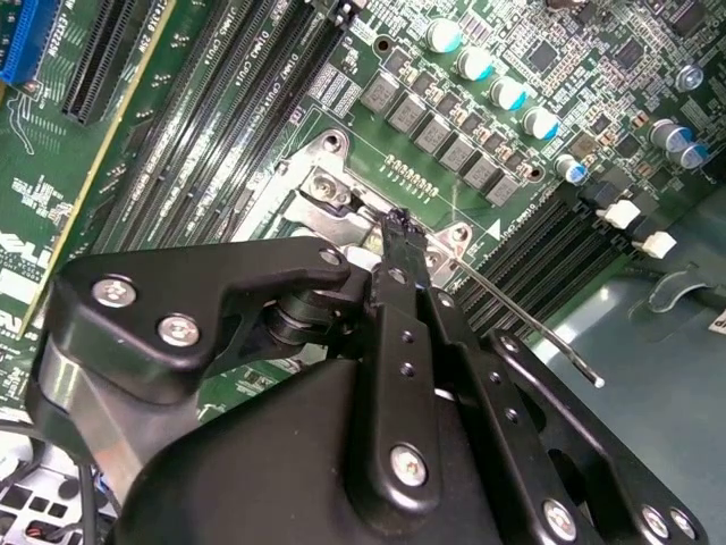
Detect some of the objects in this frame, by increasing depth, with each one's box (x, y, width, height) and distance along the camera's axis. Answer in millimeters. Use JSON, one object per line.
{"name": "black expansion slot", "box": [61, 0, 92, 125], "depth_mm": 121}
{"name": "cylindrical capacitor", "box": [427, 18, 36, 35], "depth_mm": 123}
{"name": "green motherboard", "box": [0, 0, 726, 408], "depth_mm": 124}
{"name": "cylindrical capacitor", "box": [457, 47, 36, 35], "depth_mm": 127}
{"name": "cylindrical capacitor", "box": [490, 76, 36, 35], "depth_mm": 131}
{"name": "black expansion slot", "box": [161, 2, 155, 244], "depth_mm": 132}
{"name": "black expansion slot", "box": [93, 1, 145, 252], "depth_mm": 135}
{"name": "cylindrical capacitor", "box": [522, 107, 37, 33], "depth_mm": 136}
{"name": "black memory slot", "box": [93, 2, 136, 251], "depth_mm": 138}
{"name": "cylindrical capacitor", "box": [649, 119, 44, 34], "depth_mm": 140}
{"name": "cylindrical capacitor", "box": [668, 143, 41, 27], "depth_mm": 142}
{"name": "cylindrical capacitor", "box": [555, 154, 33, 31], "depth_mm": 143}
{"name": "black expansion slot", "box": [192, 19, 153, 224], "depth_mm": 154}
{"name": "black expansion slot", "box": [125, 0, 152, 250], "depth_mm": 156}
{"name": "black expansion slot", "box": [454, 185, 184, 153], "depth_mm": 164}

